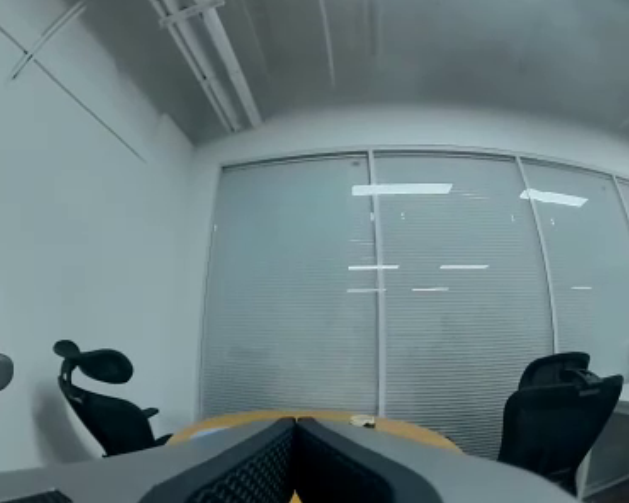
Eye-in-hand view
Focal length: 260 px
est. distance the surface at column 242, row 294 to the surface at column 407, row 221 (meters):
1.0
depth reading for the surface at column 407, row 221 (meters):
1.4
camera-to-surface at column 242, row 294 distance (meters):
1.4
camera range to the surface at column 488, row 109 (meters):
1.6
